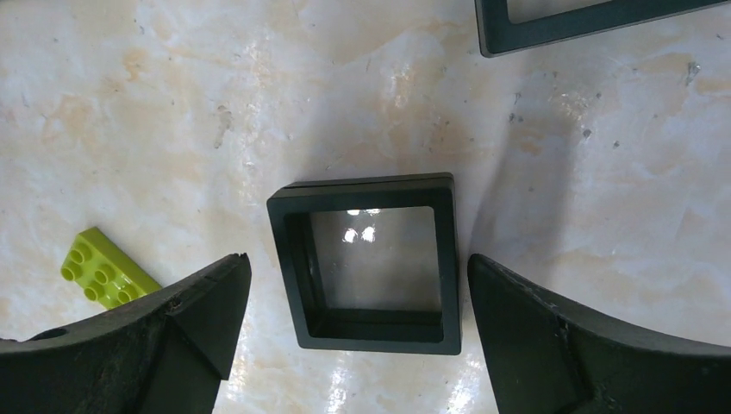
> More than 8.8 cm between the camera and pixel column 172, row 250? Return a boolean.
True
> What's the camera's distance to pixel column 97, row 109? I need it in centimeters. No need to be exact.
Approx. 17 cm.
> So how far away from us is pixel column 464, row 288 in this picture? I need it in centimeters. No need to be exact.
Approx. 16 cm.
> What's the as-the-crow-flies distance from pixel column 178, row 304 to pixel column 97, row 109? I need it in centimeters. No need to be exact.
Approx. 13 cm.
